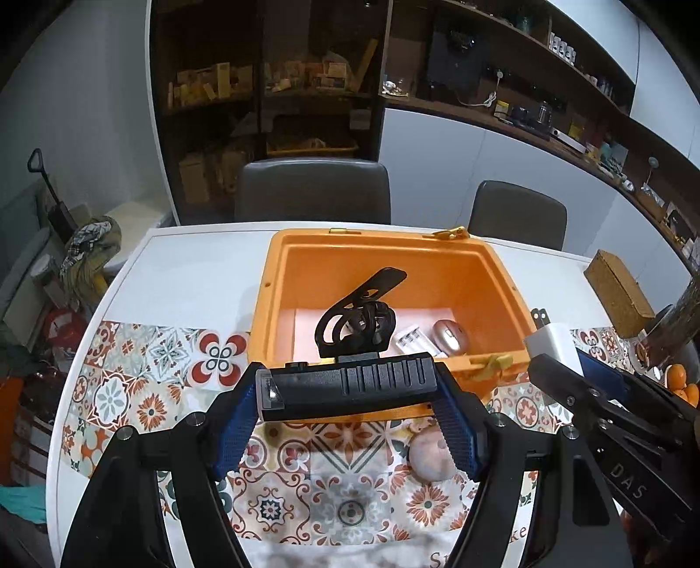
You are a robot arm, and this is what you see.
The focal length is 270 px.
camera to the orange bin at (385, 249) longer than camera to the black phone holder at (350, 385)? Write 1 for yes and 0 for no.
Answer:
1
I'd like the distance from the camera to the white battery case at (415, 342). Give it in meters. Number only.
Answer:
0.372
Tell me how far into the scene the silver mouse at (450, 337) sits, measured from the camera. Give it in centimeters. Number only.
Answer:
35.8
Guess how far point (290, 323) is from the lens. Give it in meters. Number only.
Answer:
0.344
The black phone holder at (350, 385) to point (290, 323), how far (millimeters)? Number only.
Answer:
258
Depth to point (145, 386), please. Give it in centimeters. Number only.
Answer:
30.2
